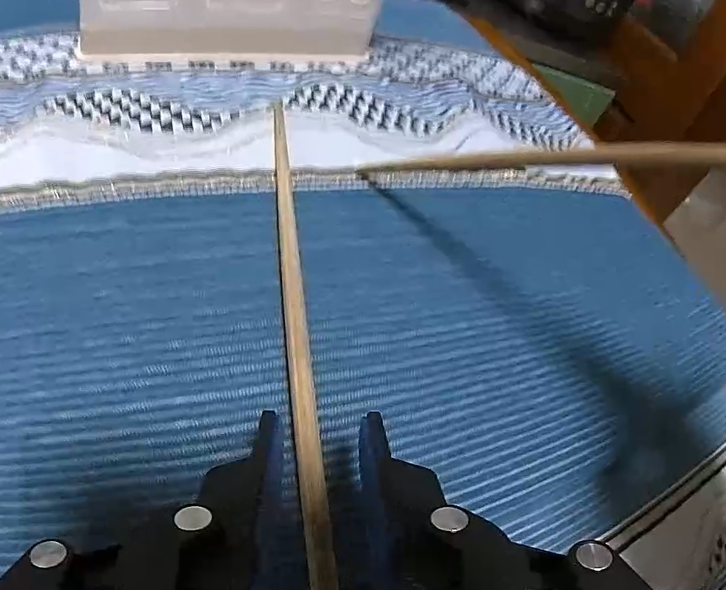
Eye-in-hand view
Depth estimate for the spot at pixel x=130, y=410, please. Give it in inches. 5.1 inches
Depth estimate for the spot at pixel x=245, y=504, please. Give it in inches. 3.2 inches
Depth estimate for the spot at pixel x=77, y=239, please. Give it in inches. 6.2 inches
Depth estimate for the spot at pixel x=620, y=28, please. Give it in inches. 29.4 inches
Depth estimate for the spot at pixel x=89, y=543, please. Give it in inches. 4.1 inches
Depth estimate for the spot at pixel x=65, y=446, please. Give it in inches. 4.6 inches
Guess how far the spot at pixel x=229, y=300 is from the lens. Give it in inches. 6.5 inches
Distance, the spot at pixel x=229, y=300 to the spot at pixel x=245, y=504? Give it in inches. 3.7 inches
